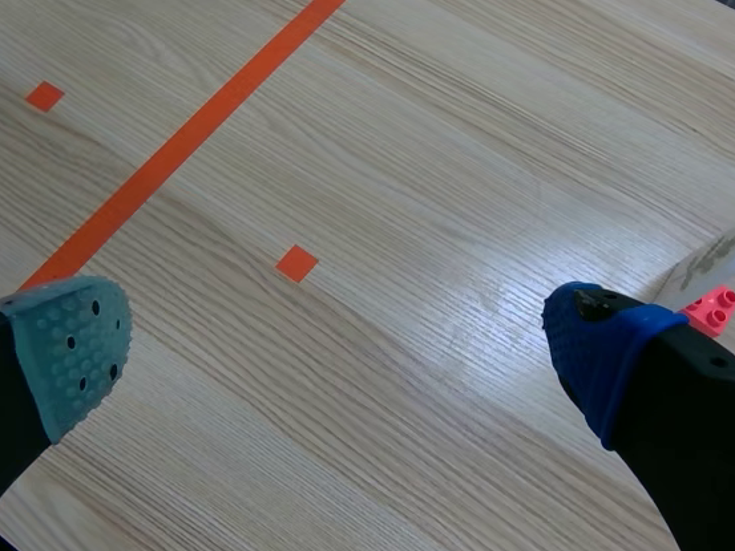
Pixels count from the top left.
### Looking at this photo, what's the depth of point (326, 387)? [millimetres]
303 millimetres

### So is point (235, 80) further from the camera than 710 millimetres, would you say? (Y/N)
N

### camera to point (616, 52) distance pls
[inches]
16.0 inches

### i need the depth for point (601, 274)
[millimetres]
336 millimetres

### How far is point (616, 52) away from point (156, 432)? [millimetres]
428 millimetres

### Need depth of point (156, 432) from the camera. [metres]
0.290 metres

